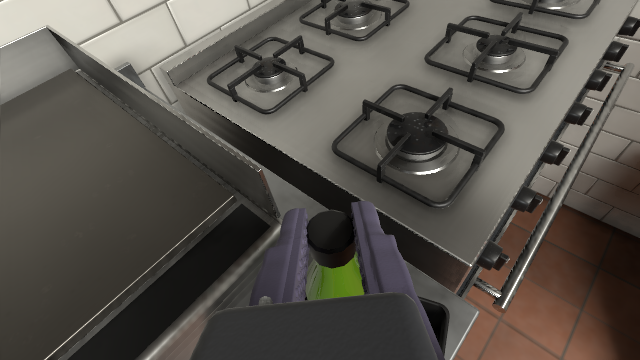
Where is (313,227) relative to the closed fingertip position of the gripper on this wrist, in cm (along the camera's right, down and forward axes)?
(-0.8, 0.2, -1.5)

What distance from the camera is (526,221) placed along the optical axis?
1.376 metres

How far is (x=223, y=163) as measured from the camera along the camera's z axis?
258mm

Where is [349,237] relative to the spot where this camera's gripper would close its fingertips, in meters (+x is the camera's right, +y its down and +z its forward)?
(0.008, 0.006, -0.020)

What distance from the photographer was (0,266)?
9.88 inches

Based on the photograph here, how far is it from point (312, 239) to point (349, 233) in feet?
0.056

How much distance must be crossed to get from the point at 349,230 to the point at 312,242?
0.058 ft

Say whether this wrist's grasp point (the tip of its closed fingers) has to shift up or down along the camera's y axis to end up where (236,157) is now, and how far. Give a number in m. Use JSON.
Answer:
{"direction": "up", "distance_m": 0.036}

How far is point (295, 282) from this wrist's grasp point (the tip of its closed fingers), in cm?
6.3

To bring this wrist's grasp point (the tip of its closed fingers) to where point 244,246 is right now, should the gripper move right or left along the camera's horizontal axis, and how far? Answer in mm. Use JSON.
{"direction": "left", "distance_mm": 63}

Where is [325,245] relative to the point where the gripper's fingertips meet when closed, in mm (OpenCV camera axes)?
(-3, 9, -21)

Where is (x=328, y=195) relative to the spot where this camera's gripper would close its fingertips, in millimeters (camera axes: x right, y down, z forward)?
(9, 6, 394)

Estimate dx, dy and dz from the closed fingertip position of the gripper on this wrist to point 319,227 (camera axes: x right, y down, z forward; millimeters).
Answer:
(-6, 2, -15)

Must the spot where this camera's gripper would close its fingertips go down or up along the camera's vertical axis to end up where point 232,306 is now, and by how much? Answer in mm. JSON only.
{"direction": "down", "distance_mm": 76}

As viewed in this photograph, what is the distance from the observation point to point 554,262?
125.8cm

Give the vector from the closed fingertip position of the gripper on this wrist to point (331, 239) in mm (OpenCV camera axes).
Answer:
(0, 7, -20)

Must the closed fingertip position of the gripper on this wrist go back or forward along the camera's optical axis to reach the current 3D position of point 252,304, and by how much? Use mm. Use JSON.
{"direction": "back", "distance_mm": 69}

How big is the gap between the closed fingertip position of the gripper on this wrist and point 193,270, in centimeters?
13.1

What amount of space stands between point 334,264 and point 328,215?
0.023m

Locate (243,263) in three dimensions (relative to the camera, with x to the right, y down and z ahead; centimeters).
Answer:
(-5.7, 6.2, 24.1)
